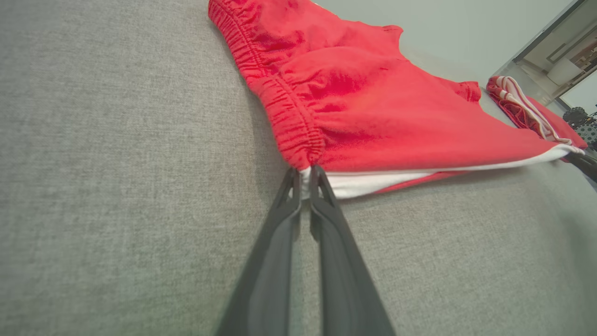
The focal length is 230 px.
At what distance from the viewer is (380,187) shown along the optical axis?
0.475 feet

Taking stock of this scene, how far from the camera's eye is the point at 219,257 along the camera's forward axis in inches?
3.67

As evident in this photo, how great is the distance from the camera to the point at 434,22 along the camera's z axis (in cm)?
68.5

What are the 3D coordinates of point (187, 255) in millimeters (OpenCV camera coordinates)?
(-44, 37, 89)

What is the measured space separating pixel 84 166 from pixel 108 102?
0.037m

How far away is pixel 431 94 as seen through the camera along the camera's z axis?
8.50 inches

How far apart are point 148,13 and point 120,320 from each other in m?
0.190

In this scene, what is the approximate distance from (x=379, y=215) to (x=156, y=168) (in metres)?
0.120

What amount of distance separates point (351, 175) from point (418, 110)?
0.100 meters

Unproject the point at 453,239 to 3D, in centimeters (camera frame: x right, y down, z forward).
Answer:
(10.2, 5.1, 14.9)

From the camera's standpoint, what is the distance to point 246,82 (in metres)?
0.152

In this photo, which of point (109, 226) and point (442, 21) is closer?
point (109, 226)

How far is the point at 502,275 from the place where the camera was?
0.150 metres

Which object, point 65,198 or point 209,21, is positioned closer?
point 65,198

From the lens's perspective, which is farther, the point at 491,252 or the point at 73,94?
the point at 491,252

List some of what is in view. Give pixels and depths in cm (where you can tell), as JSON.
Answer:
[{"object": "garment", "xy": [373, 107], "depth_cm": 17.3}, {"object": "elastic waistband", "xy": [289, 122]}]

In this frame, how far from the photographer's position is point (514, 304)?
0.465 feet

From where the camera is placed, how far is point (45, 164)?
0.086 metres
